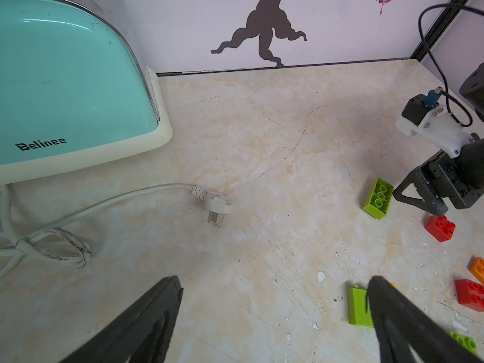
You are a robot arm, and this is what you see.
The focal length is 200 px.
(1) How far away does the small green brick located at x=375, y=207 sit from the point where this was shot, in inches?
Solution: approximately 13.1in
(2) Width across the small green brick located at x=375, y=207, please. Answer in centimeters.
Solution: approximately 4.1cm
